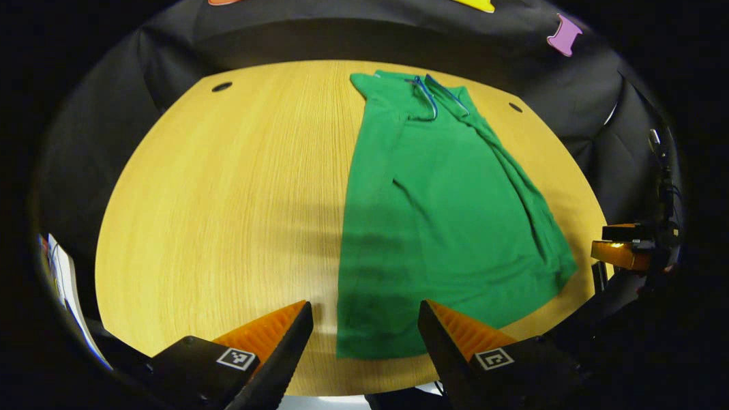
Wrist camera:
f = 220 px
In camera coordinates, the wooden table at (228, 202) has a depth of 0.181 m.
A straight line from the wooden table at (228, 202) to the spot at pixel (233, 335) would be 0.146 m long.
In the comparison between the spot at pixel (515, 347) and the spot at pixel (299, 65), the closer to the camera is the spot at pixel (515, 347).
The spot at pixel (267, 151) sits 0.219 m from the camera.
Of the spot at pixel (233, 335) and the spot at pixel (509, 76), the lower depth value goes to the spot at pixel (233, 335).
